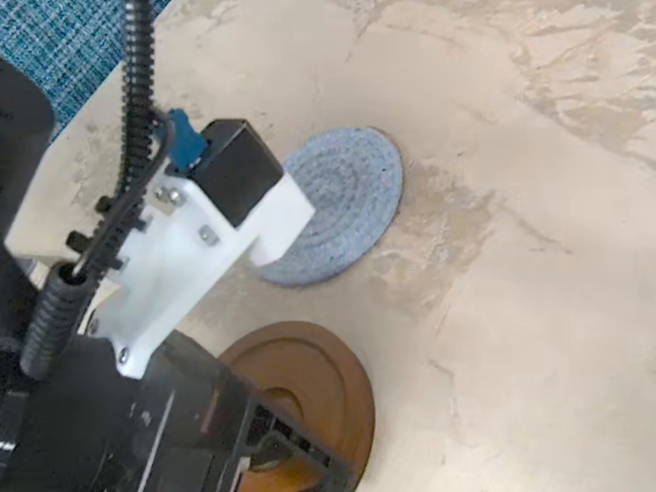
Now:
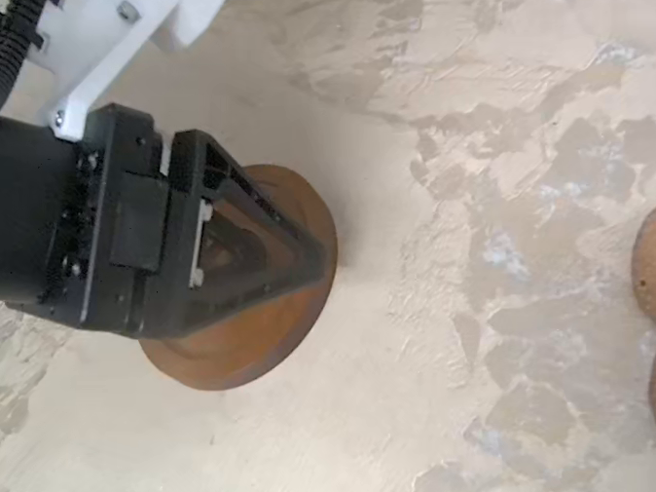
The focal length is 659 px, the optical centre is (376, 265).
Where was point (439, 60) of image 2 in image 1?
out of view
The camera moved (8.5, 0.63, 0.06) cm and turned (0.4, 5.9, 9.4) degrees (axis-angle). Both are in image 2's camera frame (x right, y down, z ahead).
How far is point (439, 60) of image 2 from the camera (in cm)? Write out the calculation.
In image 1: out of view, so can't triangulate
Depth ≈ 33.5 cm
